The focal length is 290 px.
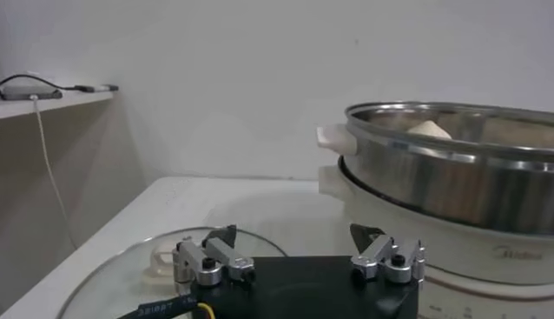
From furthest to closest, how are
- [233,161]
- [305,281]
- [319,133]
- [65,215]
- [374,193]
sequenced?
[65,215]
[233,161]
[319,133]
[374,193]
[305,281]

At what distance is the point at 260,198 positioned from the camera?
61.5 cm

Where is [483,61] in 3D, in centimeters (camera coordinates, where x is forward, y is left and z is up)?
(60.5, -44.3, 21.1)

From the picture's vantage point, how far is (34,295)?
14.15 inches

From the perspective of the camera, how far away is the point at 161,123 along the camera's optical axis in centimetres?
68.7

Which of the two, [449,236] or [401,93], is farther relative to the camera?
[401,93]

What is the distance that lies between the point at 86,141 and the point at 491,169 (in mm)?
807

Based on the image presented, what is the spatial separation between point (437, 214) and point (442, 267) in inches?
2.28

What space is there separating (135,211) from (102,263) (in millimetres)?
152

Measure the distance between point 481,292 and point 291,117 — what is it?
489 millimetres

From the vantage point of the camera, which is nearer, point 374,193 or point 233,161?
point 374,193

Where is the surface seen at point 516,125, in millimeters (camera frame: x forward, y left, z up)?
(404, -345, 49)

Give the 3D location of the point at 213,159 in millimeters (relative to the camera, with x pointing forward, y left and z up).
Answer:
(709, 158, 0)

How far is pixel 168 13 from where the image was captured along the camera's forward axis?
0.61 m

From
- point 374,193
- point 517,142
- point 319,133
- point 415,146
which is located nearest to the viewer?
point 415,146

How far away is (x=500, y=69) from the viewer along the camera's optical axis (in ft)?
2.00

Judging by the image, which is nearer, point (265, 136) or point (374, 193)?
point (374, 193)

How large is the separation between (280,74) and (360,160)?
1.248ft

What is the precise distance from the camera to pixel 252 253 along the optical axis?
432 mm

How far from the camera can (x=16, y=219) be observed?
0.78 meters

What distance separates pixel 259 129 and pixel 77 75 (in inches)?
17.25

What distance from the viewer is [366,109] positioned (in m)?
0.43

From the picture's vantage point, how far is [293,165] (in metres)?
0.70
